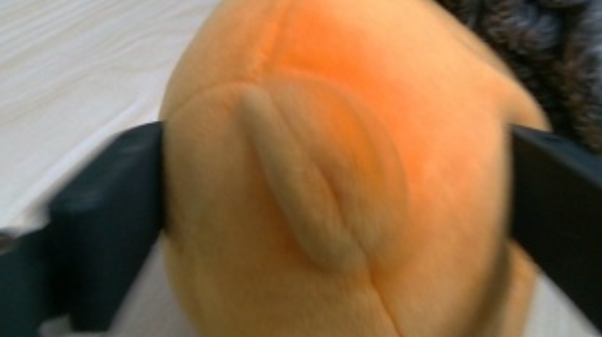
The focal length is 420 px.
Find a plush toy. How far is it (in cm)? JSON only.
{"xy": [340, 176], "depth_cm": 6.8}
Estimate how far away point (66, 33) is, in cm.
21.1
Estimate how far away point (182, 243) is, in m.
0.08
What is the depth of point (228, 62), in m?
0.08
